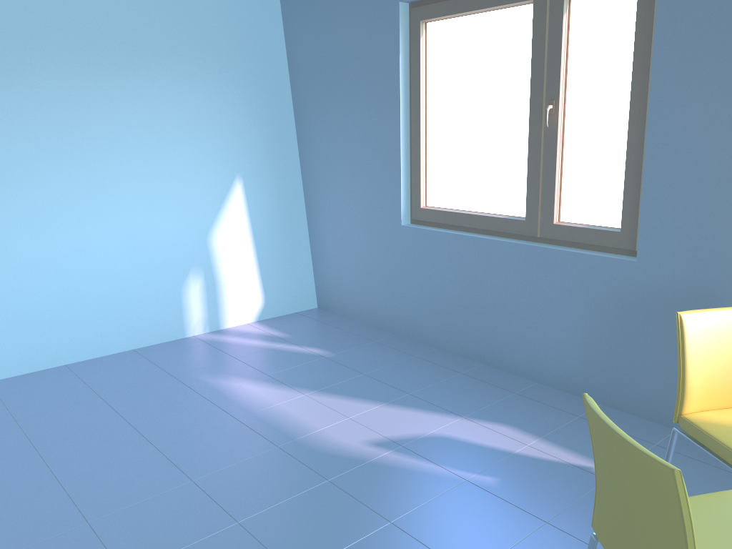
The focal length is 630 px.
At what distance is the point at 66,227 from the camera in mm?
3567

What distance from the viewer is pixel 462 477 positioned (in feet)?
7.93

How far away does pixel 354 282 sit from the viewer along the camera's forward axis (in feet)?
14.1

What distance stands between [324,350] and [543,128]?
1766 millimetres

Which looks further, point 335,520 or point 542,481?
point 542,481

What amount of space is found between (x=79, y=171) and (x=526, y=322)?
2.61 metres

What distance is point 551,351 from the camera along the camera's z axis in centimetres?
317

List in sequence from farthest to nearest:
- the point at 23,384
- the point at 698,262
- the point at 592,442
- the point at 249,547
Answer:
the point at 23,384 > the point at 698,262 > the point at 249,547 > the point at 592,442

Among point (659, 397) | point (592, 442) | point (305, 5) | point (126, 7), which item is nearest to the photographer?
point (592, 442)

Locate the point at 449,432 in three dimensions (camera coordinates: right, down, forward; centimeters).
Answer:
(37, 69, 277)

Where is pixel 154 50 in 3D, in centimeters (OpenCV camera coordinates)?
(-129, -136, 385)

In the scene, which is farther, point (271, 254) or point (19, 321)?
point (271, 254)

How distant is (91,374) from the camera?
351 centimetres

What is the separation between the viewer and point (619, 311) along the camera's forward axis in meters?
2.85

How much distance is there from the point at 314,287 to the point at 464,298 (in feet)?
4.76

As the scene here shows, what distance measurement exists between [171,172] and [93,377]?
1322 millimetres

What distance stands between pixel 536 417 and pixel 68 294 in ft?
8.64

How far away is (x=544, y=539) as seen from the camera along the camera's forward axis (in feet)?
6.74

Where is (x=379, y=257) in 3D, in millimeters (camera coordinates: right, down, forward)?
(89, -107, 4057)

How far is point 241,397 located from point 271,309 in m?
1.33

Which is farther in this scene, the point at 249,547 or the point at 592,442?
the point at 249,547

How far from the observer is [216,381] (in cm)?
338

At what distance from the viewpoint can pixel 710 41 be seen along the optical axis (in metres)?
2.39
